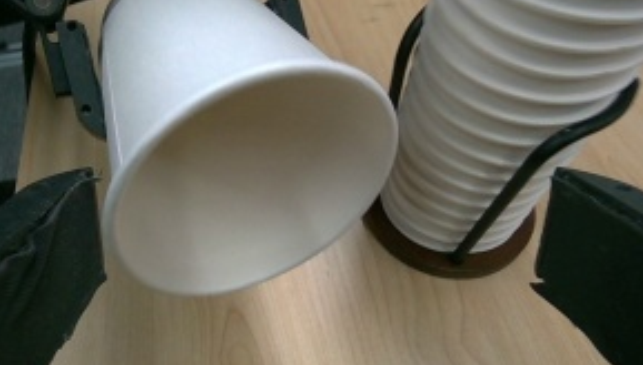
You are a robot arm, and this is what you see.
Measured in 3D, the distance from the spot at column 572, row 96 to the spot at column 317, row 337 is 17.2 cm.
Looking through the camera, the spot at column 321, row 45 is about 41.5 cm away.
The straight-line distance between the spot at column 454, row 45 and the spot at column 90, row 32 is 34.4 cm.
